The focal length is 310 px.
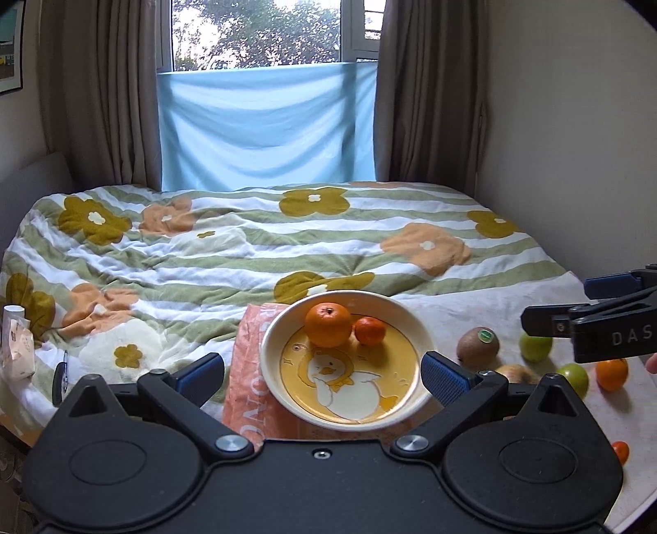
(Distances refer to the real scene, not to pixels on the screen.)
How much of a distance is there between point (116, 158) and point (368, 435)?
5.019 ft

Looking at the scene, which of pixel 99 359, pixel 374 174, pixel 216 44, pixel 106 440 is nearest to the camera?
pixel 106 440

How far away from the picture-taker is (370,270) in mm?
820

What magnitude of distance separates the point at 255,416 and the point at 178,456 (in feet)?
0.842

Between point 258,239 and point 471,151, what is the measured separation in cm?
117.5

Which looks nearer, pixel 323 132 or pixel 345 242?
pixel 345 242

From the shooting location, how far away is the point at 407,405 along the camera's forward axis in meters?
0.279

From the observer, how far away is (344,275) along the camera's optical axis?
820 millimetres

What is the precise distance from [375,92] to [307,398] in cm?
141.1

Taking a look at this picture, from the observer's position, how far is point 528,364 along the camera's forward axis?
0.331m

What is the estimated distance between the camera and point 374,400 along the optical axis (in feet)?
0.996

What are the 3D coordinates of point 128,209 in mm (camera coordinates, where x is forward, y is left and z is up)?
(1076, 816, 322)

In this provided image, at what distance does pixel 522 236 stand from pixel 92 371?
1326mm

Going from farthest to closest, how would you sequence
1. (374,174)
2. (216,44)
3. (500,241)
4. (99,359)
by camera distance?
(374,174)
(216,44)
(500,241)
(99,359)

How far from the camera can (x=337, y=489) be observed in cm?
4.9

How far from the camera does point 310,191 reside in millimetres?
1188

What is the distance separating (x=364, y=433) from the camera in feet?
0.906

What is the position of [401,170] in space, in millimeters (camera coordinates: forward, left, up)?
(1488, -416, 604)

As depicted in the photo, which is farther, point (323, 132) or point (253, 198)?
point (323, 132)

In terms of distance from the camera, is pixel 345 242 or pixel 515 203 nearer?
pixel 345 242

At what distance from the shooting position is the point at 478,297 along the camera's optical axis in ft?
1.494

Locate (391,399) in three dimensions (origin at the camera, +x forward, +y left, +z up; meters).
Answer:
(0.304, -0.074, -0.120)

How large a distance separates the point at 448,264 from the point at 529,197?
0.646m
